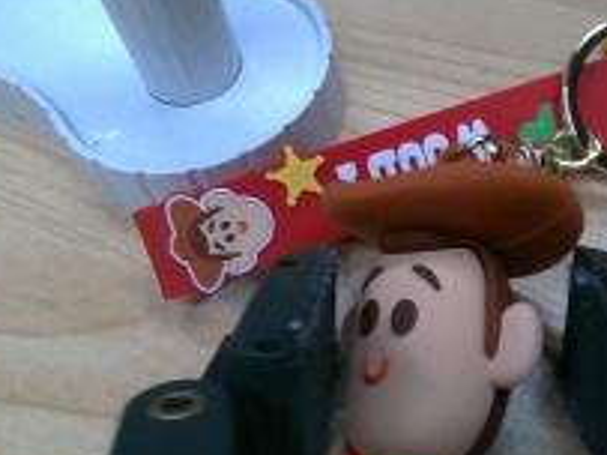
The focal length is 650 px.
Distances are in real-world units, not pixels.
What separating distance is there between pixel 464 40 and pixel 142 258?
3.38 inches

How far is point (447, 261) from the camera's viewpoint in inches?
3.28

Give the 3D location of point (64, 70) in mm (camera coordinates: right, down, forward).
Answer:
(-49, -33, 147)

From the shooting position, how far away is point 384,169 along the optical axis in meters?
0.115

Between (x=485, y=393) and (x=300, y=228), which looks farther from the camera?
(x=300, y=228)

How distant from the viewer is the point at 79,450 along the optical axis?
11.3cm

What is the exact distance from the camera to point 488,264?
0.274ft

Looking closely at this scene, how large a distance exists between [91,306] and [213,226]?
1.26 inches

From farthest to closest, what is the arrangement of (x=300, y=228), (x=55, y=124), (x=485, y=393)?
(x=55, y=124), (x=300, y=228), (x=485, y=393)

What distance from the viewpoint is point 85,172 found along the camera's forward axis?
147 millimetres

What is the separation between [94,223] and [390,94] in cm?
6.8

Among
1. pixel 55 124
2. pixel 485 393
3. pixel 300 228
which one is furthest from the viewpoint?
pixel 55 124

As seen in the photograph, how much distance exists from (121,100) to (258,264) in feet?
0.163

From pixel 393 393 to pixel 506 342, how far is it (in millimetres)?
16

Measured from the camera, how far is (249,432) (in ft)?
0.238

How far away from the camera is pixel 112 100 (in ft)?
0.459

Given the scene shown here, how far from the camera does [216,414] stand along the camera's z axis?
6.7 cm

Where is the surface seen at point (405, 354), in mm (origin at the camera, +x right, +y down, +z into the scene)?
(13, 16, 80)

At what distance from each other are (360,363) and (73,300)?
2.70 inches

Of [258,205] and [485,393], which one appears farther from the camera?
[258,205]

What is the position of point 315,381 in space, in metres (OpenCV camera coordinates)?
(0.002, 0.019, 0.079)

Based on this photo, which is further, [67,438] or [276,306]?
[67,438]

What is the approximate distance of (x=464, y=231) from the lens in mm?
84
